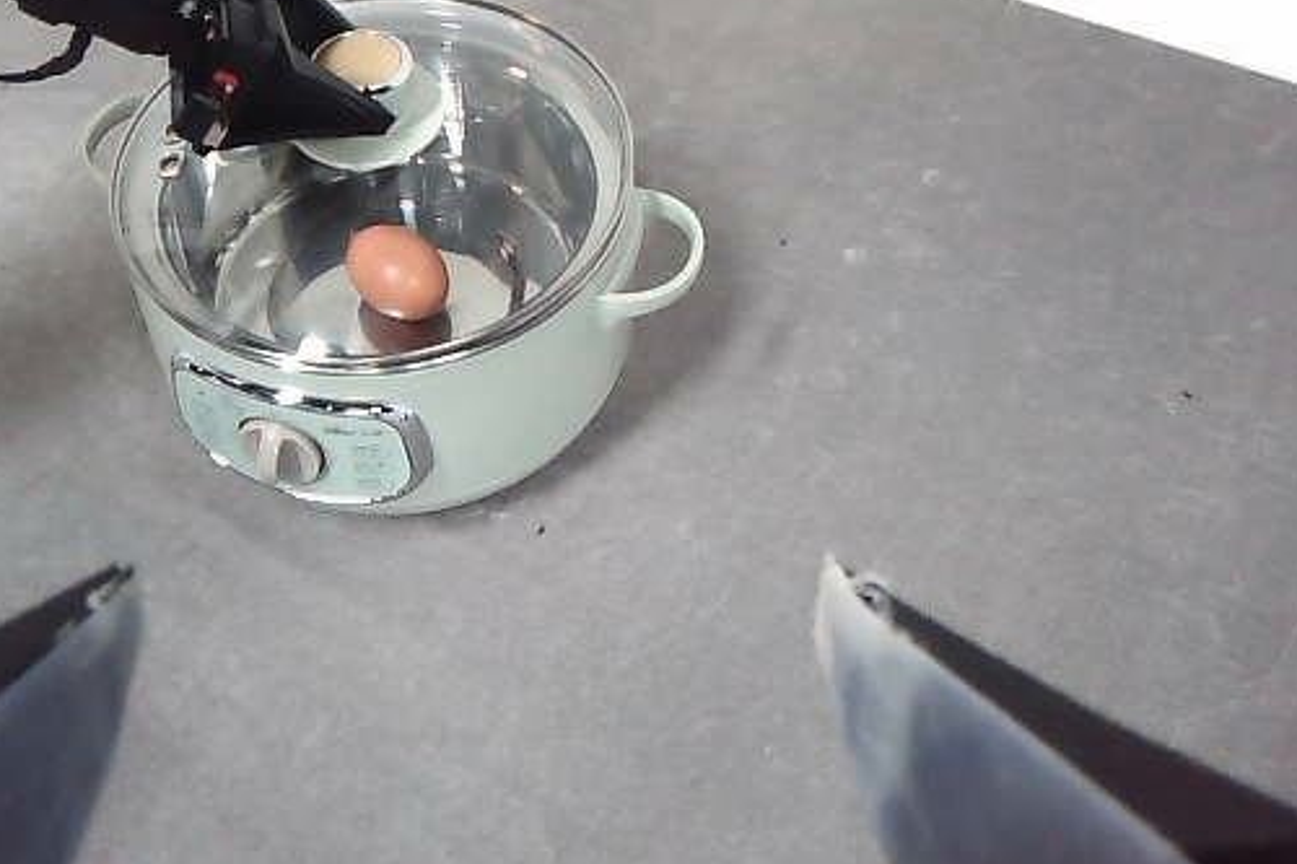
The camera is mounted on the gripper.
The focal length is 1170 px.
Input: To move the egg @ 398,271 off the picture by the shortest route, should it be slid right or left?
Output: Left
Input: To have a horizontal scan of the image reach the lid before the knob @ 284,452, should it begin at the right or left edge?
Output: Right
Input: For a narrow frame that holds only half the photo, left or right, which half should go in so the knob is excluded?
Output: Right
